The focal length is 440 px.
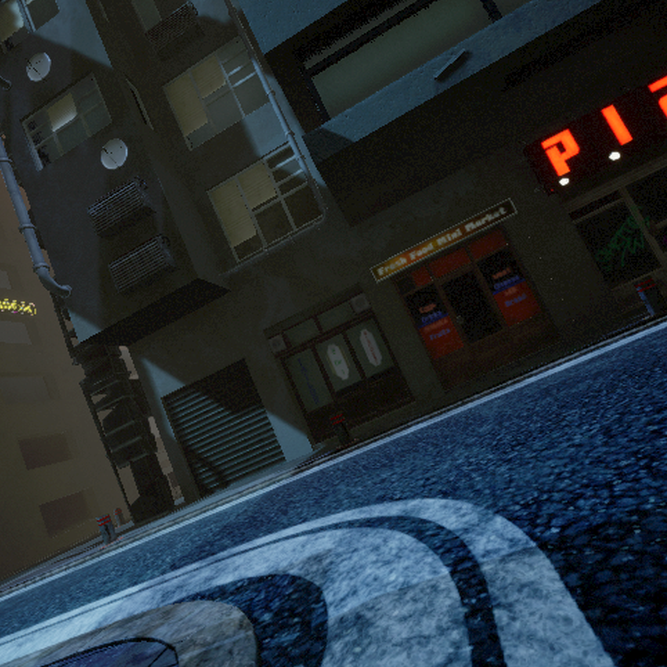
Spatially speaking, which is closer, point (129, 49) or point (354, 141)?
point (354, 141)

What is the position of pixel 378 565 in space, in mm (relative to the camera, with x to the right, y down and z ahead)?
(178, 932, 1744)

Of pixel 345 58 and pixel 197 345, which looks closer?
pixel 345 58

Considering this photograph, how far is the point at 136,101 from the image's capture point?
1024cm

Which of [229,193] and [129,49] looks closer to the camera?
[229,193]

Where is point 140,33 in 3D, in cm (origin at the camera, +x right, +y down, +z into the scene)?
(-480, -739, 1112)

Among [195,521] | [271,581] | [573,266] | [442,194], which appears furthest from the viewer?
[442,194]

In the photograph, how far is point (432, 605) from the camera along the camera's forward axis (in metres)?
1.27

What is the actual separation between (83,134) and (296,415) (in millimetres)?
7643

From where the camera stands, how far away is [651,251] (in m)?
8.69

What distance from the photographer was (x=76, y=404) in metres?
22.1

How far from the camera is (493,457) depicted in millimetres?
2669

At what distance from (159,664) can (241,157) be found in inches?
402

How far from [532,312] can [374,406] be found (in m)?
3.67

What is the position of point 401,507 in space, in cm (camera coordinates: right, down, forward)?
(38, 97, 243)

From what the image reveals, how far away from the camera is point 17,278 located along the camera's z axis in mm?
22472

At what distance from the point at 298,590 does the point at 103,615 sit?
1.89 meters

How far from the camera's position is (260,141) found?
10.2m

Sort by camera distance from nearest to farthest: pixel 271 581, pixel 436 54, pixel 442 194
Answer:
pixel 271 581, pixel 436 54, pixel 442 194

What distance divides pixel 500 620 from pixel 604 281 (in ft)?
29.1

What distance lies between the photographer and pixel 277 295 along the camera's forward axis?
9802mm

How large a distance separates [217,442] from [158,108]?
815 centimetres

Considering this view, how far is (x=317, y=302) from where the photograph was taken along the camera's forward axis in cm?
960
